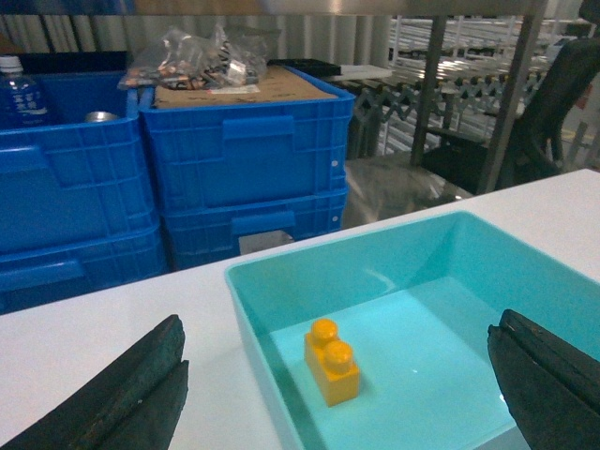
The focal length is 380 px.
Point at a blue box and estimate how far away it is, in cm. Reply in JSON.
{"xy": [234, 155], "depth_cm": 57.3}
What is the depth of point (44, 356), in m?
0.41
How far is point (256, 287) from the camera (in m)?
0.40
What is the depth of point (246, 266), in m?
0.38
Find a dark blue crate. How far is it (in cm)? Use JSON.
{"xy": [38, 277], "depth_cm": 49.8}
